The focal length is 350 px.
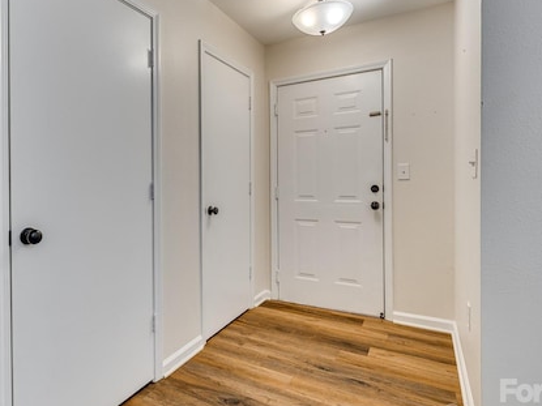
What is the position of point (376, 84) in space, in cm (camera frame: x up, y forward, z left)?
(95, 285, -81)

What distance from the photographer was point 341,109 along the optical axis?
2.96m

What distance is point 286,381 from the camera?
6.70 feet

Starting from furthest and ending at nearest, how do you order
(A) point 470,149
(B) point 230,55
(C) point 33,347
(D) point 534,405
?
1. (B) point 230,55
2. (A) point 470,149
3. (D) point 534,405
4. (C) point 33,347

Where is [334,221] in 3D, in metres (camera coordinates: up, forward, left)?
(-0.14, 3.07, -0.51)

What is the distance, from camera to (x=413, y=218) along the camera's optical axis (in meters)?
2.85

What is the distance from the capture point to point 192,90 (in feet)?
7.07

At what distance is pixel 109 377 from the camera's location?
162 cm

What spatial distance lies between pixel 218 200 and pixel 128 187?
90 cm

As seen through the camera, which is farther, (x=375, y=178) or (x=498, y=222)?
(x=375, y=178)

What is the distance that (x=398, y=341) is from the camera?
104 inches

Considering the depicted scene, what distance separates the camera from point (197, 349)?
228 cm

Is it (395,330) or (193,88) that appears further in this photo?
(395,330)

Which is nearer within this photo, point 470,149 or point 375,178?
point 470,149

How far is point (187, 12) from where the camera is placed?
2.10 meters

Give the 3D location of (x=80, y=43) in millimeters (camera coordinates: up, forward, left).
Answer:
(700, 1363, 836)

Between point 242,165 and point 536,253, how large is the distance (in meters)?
1.89

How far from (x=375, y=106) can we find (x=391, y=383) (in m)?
1.91

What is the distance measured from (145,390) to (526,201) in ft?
6.30

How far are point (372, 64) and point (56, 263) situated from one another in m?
2.62

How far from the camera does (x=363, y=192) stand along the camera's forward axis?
9.71 ft

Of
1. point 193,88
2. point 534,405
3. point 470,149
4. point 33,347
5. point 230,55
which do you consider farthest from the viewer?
point 230,55

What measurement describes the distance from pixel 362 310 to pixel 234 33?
246 cm
